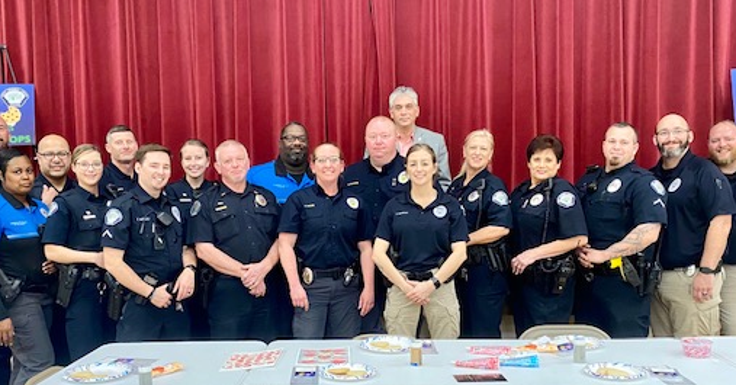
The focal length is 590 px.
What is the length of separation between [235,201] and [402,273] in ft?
3.48

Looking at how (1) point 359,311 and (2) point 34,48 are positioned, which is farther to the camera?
(2) point 34,48

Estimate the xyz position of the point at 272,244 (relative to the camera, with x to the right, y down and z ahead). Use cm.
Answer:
(-58, 31, 355)

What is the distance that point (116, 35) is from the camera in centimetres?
480

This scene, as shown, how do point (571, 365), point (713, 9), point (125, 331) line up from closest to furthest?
point (571, 365), point (125, 331), point (713, 9)

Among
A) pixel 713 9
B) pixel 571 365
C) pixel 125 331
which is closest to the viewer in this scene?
pixel 571 365

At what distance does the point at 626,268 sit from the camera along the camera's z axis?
344 centimetres

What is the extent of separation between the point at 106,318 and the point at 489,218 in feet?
7.72

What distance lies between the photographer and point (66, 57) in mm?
4857

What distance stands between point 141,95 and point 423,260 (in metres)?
2.97

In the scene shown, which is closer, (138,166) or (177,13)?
(138,166)

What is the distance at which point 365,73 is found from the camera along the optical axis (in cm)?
476

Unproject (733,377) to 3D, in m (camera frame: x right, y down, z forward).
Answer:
(1.34, 0.67, 2.27)

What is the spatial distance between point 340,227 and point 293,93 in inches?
68.2

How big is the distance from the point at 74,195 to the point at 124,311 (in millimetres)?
725

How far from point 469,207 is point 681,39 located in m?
2.42

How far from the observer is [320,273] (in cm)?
346

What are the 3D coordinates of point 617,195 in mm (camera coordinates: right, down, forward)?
(1434, 15, 3505)

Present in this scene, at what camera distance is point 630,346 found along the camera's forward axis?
2705 mm

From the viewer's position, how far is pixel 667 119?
3.62 m

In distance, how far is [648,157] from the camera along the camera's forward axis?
185 inches

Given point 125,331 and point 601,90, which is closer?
point 125,331

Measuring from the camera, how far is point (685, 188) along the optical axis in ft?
11.8
